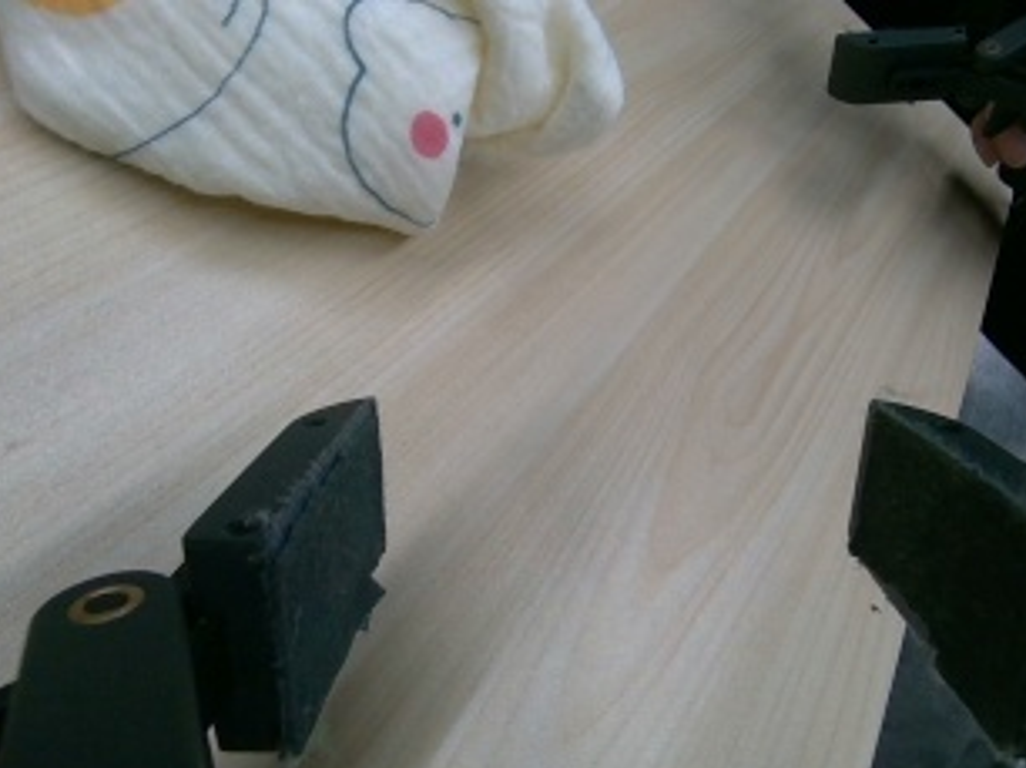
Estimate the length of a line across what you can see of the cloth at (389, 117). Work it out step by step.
Real span ≈ 11.5 cm
Edges: (28, 117), (618, 117)
Span in the image = 618 − 28 = 590 px
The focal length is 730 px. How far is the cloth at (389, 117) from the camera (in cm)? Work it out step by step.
Distance from the camera = focal length × real span ÷ span in the image = 730 × 11.5 ÷ 590 = 14.2 cm
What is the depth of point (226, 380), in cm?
13.6
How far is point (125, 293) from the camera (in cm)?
13.4
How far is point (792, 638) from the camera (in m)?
0.176
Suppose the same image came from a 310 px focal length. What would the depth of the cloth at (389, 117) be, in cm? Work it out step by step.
Distance from the camera = focal length × real span ÷ span in the image = 310 × 11.5 ÷ 590 = 6.0 cm
